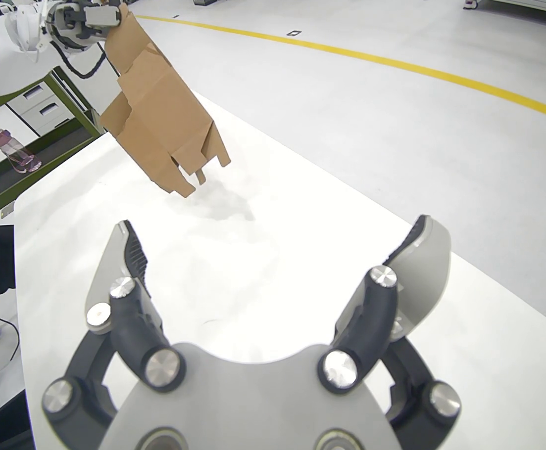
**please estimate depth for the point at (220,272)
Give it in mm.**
365 mm

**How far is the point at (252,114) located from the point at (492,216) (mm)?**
1428 mm

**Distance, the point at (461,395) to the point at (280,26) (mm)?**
2998 mm

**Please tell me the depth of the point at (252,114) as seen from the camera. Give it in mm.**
1562 mm

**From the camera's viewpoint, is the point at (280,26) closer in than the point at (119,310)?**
No

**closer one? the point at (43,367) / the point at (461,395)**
The point at (461,395)

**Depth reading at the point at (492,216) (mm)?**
946 mm

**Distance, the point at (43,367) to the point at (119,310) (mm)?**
456 mm

